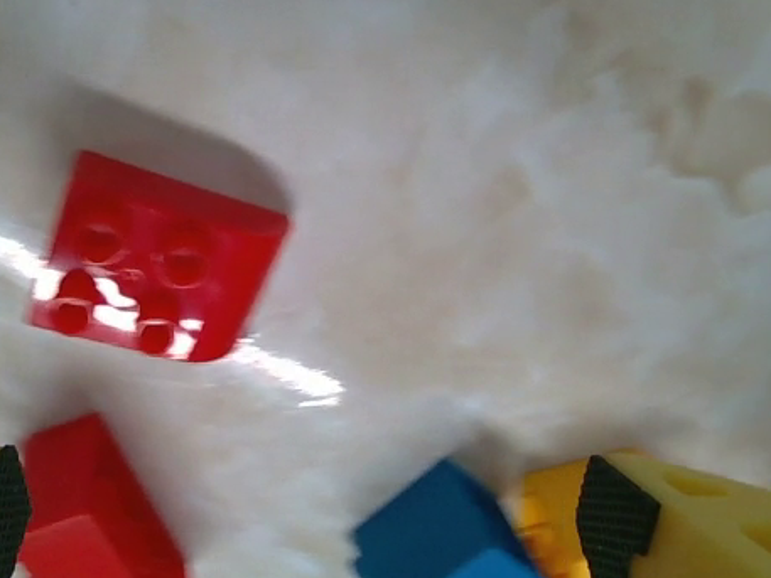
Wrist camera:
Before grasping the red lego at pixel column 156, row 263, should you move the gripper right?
no

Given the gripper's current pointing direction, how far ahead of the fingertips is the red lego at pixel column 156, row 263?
4.1 cm

